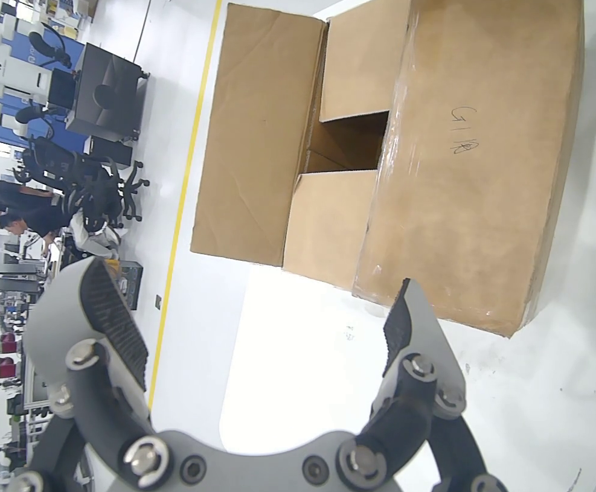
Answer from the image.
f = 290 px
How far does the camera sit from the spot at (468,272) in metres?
0.23 m
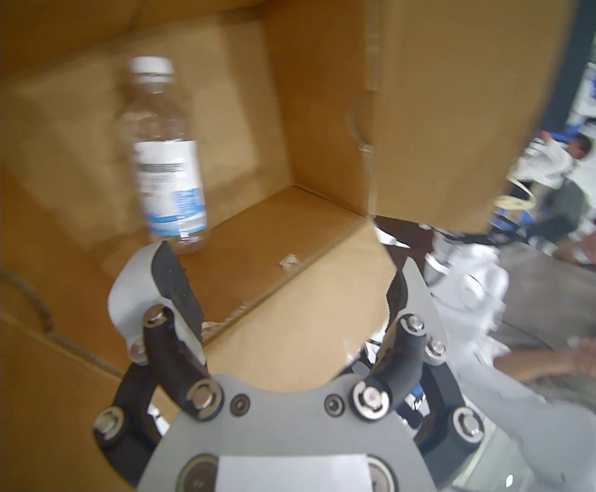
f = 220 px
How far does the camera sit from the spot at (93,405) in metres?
0.13 m
